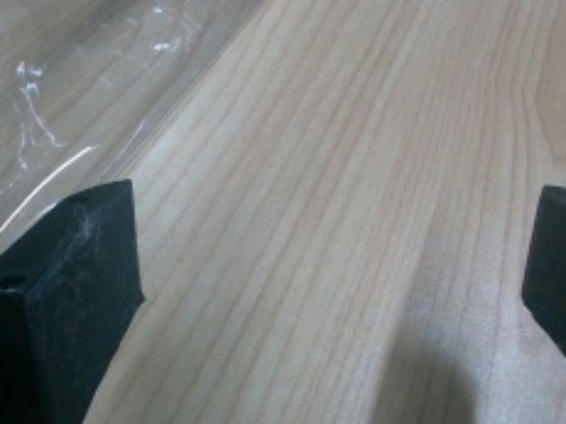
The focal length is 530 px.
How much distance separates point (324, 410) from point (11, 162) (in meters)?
0.10

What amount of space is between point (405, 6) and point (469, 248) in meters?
0.10

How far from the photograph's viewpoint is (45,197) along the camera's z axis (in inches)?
5.00

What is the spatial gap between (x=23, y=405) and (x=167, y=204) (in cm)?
6.9

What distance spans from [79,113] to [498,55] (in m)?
0.13

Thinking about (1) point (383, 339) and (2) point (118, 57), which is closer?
(1) point (383, 339)

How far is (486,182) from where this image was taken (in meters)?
0.14

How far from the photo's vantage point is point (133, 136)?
0.457ft

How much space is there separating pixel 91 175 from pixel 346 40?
90 mm

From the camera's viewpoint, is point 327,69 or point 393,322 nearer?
point 393,322

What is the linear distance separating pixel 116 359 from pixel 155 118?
6.6 cm

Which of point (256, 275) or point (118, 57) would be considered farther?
point (118, 57)

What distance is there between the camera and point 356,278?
0.12m

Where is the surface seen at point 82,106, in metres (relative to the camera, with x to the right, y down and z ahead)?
(-0.055, -0.029, 0.143)

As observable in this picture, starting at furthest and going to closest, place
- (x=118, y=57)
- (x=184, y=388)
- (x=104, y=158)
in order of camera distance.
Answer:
(x=118, y=57), (x=104, y=158), (x=184, y=388)

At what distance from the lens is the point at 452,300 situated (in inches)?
4.82

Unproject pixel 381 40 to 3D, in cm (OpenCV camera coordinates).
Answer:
(3.2, -5.6, 17.1)

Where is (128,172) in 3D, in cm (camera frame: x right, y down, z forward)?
(-3.9, -1.0, 13.3)

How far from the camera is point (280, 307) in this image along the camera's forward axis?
0.12 metres

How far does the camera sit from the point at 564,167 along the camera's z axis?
0.15 meters

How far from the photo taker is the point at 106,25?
162 mm

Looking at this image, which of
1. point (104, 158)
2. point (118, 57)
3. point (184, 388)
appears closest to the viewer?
point (184, 388)

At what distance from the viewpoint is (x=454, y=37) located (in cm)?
17.5
